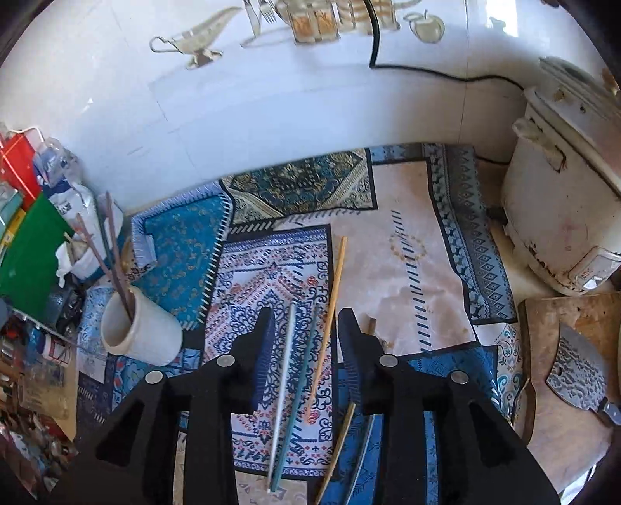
How much distance lies between the white chopstick seen at 285,368 and the patterned mat seen at 408,241, point to point? In centimetres, please. Leave out the unit.

22.7

How much distance lies between the cup seen at 147,330 and the surface at 176,116, point to point? In centimetres, please. Leave out the unit.

30.6

How much distance lies between the surface at 373,113 and the surface at 470,209, point to point? In centimetres, please. Leave out the unit.

19.4

How much distance lies between the surface at 423,171 and the surface at 316,253, point to point? In centimetres, please. Leave out the unit.

21.4

How much distance lies between the surface at 243,70 and the surface at 360,102, point to point? In centimetres, please. Leave out the unit.

16.2

How far off is the cup seen at 147,330 from whoever took this picture? In centimetres, please. Leave out the unit.

23.2

Range to the white chopstick seen at 285,368? In centimetres, please. Leave out the unit.

25.0

So how far away from us is the surface at 243,70 in this picture? In centimetres, please. Leave out the unit.

23.2

